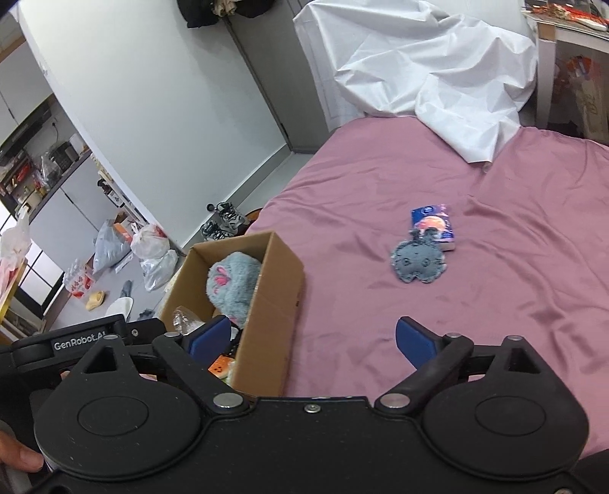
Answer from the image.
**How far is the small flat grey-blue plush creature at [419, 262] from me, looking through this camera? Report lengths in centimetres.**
30.9 centimetres

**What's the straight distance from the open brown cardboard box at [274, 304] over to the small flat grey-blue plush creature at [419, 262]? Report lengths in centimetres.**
16.9 centimetres

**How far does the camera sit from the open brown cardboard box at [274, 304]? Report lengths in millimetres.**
303 millimetres

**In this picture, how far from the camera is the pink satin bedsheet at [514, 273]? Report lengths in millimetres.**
257 millimetres

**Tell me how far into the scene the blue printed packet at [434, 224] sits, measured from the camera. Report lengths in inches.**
13.1 inches

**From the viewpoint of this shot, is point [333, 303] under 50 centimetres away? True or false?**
true

